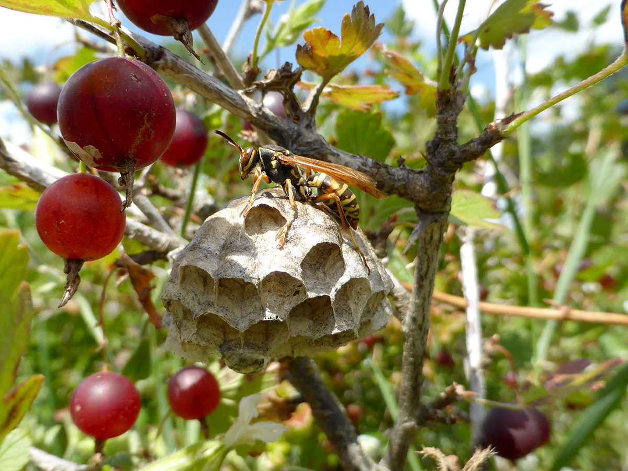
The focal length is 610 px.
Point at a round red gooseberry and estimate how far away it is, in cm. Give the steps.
Location: (116, 113)
Edges: (59, 98), (173, 129)
Apparent size = √((173 - 59)² + (129 - 98)²) = 118 px
True size ≈ 1.1 cm
Depth = focal length · true size / apparent size = 610 · 1.1 / 118 = 5.7 cm
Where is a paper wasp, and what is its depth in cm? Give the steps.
Location: (305, 182)
Edges: (215, 132), (381, 197)
Apparent size = √((381 - 215)² + (197 - 132)²) = 178 px
True size ≈ 2.4 cm
Depth = focal length · true size / apparent size = 610 · 2.4 / 178 = 8.2 cm
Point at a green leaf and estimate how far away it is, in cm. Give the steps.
Location: (355, 95)
Edges: (299, 84), (396, 97)
Apparent size = √((396 - 299)² + (97 - 84)²) = 98 px
True size ≈ 1.5 cm
Depth = focal length · true size / apparent size = 610 · 1.5 / 98 = 9.3 cm
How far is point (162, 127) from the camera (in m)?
0.061
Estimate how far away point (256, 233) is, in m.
0.079
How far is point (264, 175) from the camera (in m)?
0.087
